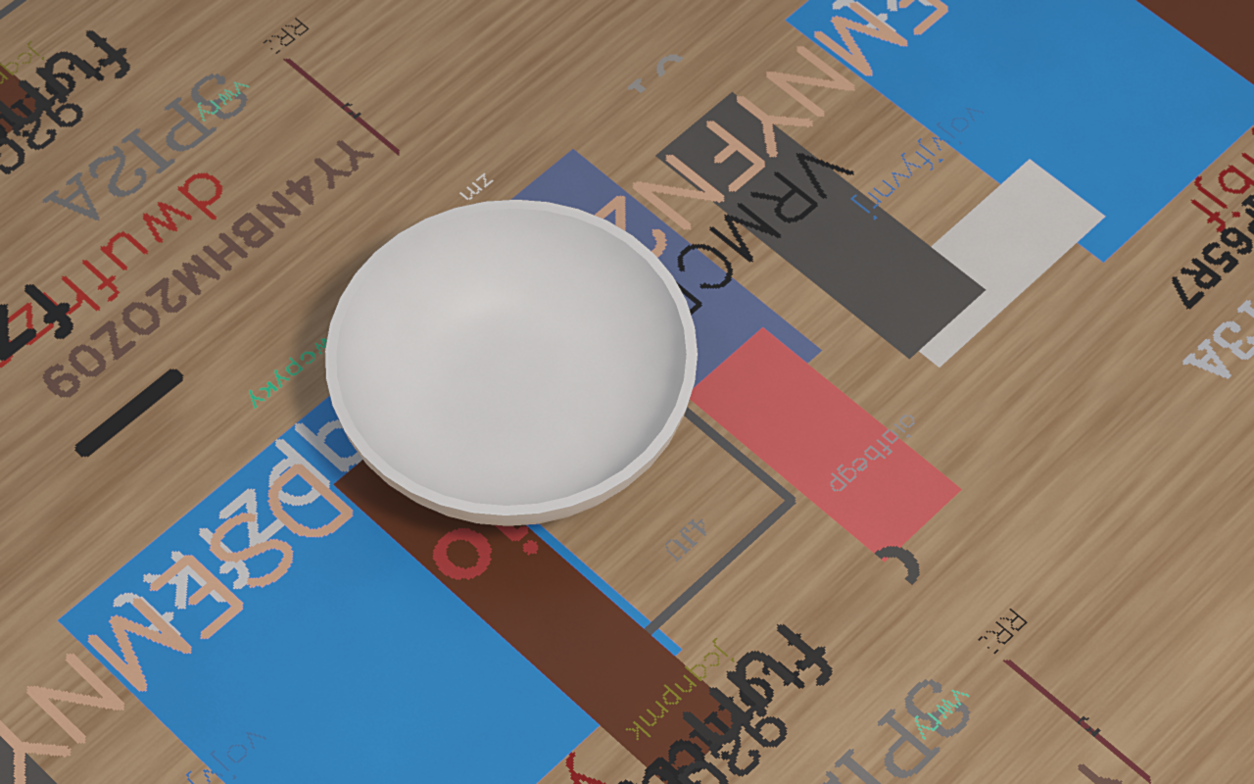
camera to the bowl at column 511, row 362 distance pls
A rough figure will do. About 35 inches
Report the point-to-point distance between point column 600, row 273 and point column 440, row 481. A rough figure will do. About 3 inches
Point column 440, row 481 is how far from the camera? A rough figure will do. About 34 inches
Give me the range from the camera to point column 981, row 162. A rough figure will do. About 36 inches
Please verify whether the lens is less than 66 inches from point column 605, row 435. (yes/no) Yes
